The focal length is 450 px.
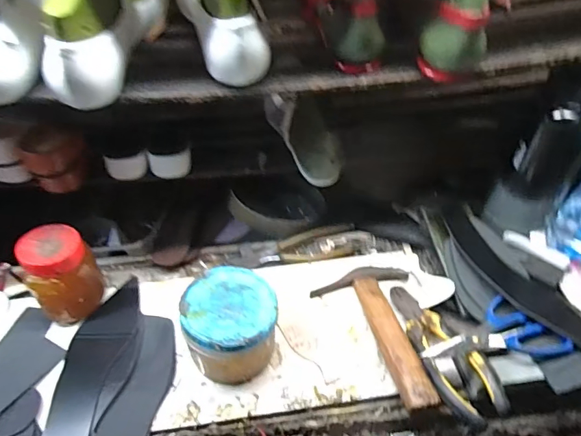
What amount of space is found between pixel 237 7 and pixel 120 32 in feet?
0.371

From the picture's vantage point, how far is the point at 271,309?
482mm

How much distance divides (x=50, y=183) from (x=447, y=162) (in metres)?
0.609

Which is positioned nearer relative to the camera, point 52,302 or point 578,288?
point 52,302

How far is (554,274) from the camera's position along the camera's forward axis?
61.1 centimetres

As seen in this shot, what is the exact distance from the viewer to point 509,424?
52.6 cm

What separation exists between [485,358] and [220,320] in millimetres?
287

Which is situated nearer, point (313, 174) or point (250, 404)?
point (250, 404)

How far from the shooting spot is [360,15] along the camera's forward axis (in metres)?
0.427

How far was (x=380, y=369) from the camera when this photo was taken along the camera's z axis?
52.3cm

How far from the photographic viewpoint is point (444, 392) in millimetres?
480

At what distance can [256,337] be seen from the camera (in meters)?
0.455

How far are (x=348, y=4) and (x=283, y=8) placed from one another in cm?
26.7

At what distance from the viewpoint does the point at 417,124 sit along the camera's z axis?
77.8 centimetres

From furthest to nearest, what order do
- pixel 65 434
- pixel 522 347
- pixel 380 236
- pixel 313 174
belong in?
1. pixel 380 236
2. pixel 313 174
3. pixel 522 347
4. pixel 65 434

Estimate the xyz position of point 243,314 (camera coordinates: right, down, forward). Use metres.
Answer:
(-0.051, 0.104, 0.474)

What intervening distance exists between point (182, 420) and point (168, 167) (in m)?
0.315

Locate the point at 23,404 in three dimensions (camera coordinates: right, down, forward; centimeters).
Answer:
(-29.5, 20.5, 47.5)

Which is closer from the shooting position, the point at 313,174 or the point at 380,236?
the point at 313,174

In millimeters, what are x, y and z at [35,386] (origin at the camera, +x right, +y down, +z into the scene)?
(-289, 190, 489)

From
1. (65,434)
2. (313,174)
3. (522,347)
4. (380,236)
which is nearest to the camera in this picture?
(65,434)

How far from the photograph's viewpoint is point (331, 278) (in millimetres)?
618

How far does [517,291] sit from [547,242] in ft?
0.302
